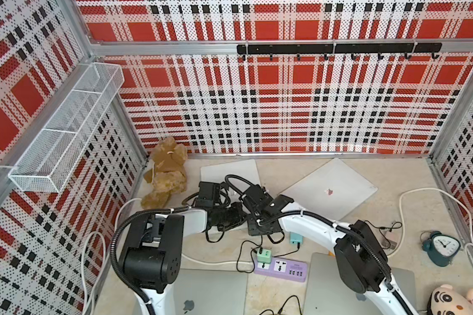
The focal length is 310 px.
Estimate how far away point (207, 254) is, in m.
0.97
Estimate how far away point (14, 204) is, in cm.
66.8
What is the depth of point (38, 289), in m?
0.73
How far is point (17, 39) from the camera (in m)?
0.68
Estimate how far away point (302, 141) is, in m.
1.27
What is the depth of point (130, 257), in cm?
54.5
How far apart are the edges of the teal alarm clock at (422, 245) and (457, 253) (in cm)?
9.8
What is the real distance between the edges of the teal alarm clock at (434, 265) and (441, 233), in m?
0.10
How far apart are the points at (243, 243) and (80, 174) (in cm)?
51.1
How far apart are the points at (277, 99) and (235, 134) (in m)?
0.24
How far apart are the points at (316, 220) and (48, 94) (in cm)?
72.9
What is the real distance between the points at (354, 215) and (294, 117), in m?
0.42
